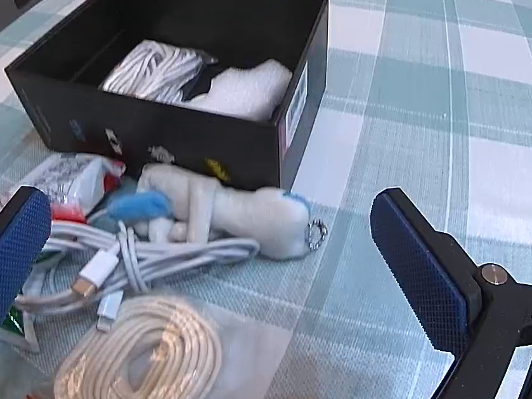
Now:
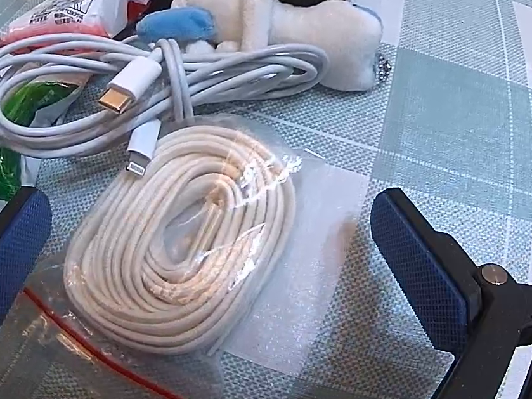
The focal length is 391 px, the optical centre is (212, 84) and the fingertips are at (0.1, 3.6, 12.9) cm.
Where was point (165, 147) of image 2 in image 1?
[125, 311]
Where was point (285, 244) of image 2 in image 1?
[214, 383]
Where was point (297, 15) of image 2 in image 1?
[236, 202]
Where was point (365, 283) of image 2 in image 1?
out of view
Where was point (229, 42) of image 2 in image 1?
[181, 224]
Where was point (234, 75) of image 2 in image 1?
[177, 263]
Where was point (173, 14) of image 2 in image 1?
[137, 199]
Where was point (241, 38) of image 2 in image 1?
[188, 223]
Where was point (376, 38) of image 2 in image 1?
[302, 221]
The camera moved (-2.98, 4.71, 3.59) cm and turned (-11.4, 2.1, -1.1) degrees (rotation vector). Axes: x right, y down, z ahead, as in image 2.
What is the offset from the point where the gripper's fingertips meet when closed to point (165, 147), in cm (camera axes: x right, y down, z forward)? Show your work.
Same point in image 1: (125, 311)
Lens distortion: too large to triangulate
Depth by eye ≈ 12.8 cm
Right of the camera = (x − centre x) × depth / focal length = (165 − 212) × 12.8 / 391 = -1.5 cm
Down from the camera = (y − centre y) × depth / focal length = (147 − 84) × 12.8 / 391 = 2.1 cm
Offset = (right, down, depth) − fingertips = (-1.5, 2.1, 12.8) − (0.1, 3.6, 12.9) = (-1.6, -1.5, -0.1) cm
Between the fingers? maybe
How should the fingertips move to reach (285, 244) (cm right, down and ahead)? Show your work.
Same point in image 1: (214, 383)
Lens distortion: too large to triangulate
Depth by eye ≈ 11.5 cm
Right of the camera ≈ 2.3 cm
Down from the camera ≈ 5.1 cm
Offset = (right, down, depth) − fingertips = (2.3, 5.1, 11.5) − (0.1, 3.6, 12.9) = (2.2, 1.5, -1.4) cm
Between the fingers? maybe
